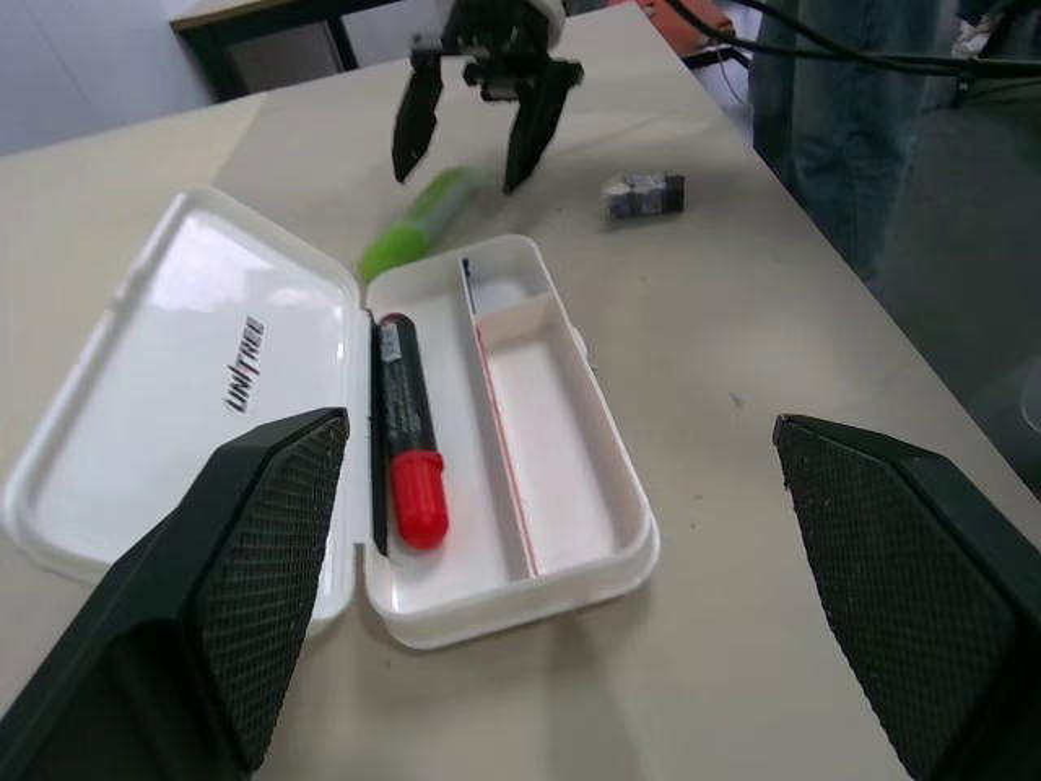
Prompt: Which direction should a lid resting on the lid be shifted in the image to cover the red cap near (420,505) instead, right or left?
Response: right

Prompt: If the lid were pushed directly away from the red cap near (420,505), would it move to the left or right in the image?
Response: left

